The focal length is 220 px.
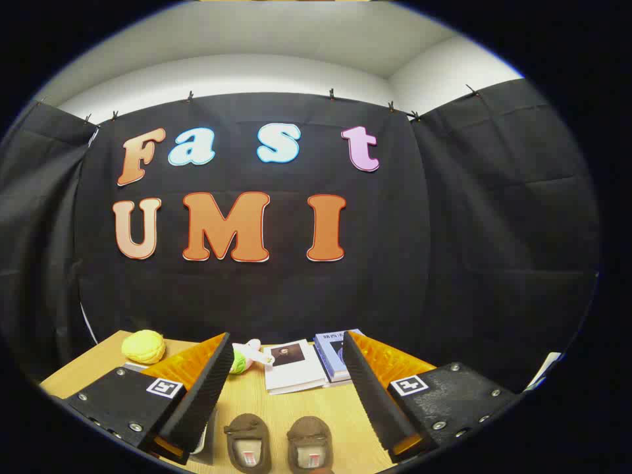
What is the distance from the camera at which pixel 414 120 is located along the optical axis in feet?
3.122

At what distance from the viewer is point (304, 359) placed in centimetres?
52.7

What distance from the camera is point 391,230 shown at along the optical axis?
2.959 feet

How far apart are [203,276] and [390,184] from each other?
35.79 inches

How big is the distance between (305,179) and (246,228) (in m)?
0.322

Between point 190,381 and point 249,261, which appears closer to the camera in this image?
point 190,381

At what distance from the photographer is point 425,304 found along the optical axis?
88.7cm

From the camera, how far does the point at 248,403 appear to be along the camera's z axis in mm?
352

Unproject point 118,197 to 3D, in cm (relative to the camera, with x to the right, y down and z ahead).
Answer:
(-88.5, -22.7, 65.6)

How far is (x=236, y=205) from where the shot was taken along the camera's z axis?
0.772 meters

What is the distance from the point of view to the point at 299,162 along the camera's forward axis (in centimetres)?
83.1

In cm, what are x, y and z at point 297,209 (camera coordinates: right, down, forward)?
(-6.8, -12.1, 82.2)

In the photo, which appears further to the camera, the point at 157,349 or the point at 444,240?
the point at 444,240

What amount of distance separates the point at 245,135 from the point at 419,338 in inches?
52.63

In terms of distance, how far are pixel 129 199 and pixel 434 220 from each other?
1.392 meters

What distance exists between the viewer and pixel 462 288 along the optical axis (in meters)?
0.748

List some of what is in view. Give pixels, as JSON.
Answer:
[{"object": "wooden table", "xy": [283, 408]}]
